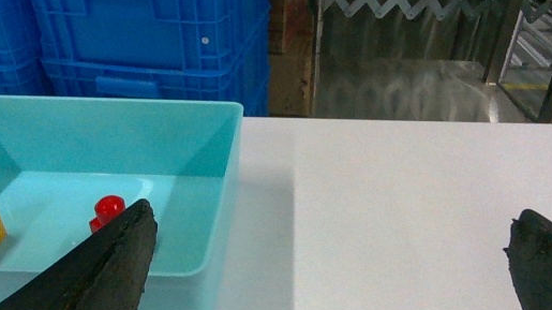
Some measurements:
Gripper needs to go left or right to reach the blue box seen at (x=196, y=288)?
A. left
B. right
Answer: A
Please estimate how far the blue box seen at (x=196, y=288) lies ahead of the gripper tips along its pointing axis.
A. 5.5 cm
B. 26.0 cm
C. 12.0 cm
Answer: C
